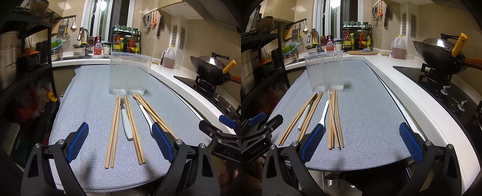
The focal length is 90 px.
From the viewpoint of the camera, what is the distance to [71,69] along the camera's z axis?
71.1cm

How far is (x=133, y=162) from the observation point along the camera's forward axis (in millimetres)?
139

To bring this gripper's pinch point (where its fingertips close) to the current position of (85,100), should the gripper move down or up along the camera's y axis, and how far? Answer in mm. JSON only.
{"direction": "up", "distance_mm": 25}

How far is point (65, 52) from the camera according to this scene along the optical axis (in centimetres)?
104.8

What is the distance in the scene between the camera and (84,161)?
128 millimetres

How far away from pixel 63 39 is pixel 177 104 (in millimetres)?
1488

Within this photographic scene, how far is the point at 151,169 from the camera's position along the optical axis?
0.408ft

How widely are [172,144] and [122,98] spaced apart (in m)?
0.264

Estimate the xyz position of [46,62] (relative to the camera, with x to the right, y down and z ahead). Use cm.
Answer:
(-71.4, -33.7, 61.9)

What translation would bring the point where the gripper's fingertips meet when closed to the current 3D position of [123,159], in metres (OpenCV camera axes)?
(0.005, 0.078, 0.014)

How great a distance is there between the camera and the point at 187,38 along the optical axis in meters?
0.702

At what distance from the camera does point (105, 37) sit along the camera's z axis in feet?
3.881

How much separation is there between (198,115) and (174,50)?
87.6cm

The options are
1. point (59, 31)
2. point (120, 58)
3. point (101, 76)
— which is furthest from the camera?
point (59, 31)

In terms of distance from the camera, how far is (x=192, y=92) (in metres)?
0.322

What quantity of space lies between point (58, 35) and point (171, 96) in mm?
1512

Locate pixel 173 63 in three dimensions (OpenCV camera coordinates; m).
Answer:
(0.564, -0.369, 0.827)

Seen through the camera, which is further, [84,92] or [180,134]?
[84,92]

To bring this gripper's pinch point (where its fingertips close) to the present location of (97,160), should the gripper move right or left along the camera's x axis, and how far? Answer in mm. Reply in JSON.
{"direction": "left", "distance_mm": 41}

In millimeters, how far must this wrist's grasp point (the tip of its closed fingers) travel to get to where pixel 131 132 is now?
77

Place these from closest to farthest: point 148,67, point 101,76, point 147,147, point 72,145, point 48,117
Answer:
point 72,145 → point 147,147 → point 148,67 → point 101,76 → point 48,117

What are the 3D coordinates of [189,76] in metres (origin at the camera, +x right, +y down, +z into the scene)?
(0.693, -0.214, 0.715)

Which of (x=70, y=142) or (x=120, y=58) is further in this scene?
(x=120, y=58)

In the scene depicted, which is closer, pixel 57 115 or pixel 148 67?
pixel 57 115

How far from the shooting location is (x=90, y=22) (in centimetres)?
101.5

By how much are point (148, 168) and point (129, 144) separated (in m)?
0.064

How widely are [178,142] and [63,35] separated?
152.2cm
